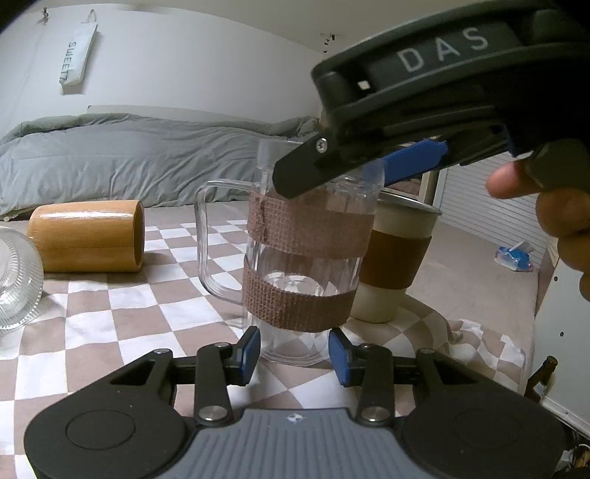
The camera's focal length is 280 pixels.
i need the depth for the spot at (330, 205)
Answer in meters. 0.128m
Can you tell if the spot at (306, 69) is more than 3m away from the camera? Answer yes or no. No
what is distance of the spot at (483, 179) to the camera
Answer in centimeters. 100.3cm
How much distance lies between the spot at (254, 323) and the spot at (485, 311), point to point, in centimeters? 44.5cm
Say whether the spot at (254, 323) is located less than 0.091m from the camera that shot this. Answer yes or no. No
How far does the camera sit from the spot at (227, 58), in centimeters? 112.0cm
